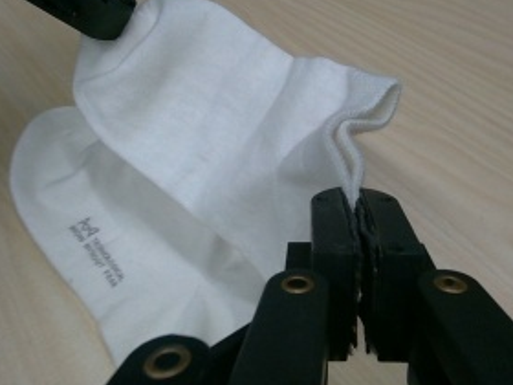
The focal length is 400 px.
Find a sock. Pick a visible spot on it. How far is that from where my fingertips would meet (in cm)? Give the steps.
Where the fingertips would meet: at (347, 219), depth ~ 11.2 cm
Sock: at (169, 173), depth ~ 16.5 cm
Ahead = object depth - fingertip depth = 16.5 - 11.2 = 5.3 cm
Right of the fingertips ~ -7.0 cm
Down from the fingertips ~ -1.6 cm
Straight-line distance = sqrt(ahead**2 + right**2 + down**2) = sqrt(5.3**2 + (-7.0)**2 + (-1.6)**2) = 8.9 cm
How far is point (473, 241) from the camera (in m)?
0.19
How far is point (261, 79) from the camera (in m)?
0.17
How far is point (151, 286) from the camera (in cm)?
18.8
